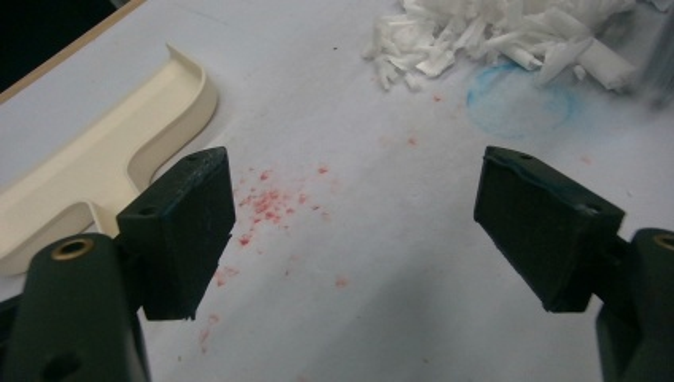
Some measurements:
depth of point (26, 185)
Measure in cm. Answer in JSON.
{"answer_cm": 23.8}
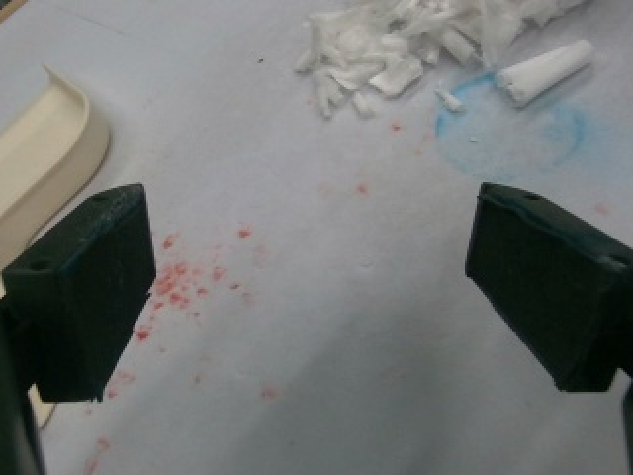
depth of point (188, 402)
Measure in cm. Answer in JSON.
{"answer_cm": 13.2}
